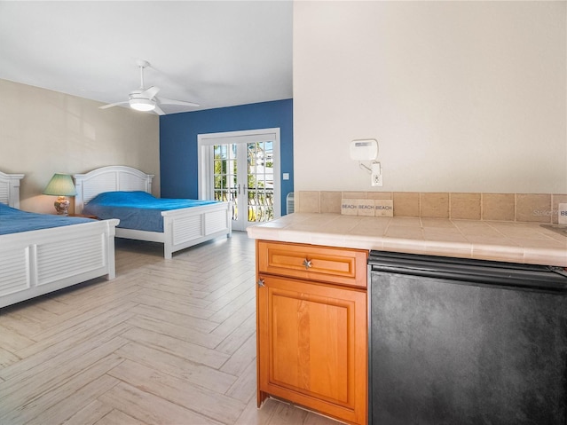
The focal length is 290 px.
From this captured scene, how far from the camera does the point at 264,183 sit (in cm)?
584

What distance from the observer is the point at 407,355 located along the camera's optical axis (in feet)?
3.34

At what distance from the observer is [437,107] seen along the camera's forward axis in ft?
5.08

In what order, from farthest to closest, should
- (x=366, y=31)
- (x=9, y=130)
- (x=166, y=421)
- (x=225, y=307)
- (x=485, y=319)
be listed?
1. (x=9, y=130)
2. (x=225, y=307)
3. (x=366, y=31)
4. (x=166, y=421)
5. (x=485, y=319)

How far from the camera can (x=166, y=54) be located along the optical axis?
3.33 m

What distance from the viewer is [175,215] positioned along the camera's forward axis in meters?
4.08

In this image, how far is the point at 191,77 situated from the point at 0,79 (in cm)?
263

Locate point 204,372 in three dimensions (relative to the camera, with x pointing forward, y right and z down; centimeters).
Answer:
(165, -46, 92)

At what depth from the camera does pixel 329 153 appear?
1808 mm

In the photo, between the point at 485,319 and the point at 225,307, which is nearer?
the point at 485,319

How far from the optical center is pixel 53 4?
2.41 meters

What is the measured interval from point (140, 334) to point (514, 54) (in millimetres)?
2798

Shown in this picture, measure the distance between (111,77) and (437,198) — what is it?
14.7ft

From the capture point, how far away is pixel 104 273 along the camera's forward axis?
10.1 ft

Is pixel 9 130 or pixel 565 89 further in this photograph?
pixel 9 130

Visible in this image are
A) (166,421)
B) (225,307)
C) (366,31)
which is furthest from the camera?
(225,307)

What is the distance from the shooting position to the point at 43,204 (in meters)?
4.48

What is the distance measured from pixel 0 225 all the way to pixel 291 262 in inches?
114

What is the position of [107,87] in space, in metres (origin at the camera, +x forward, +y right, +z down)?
(4.41, -2.71, -1.93)

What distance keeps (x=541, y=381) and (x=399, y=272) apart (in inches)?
19.5

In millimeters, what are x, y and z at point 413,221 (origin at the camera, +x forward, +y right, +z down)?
(1457, 660, 45)

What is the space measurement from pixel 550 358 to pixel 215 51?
3.70 metres

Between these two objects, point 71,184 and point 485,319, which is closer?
point 485,319
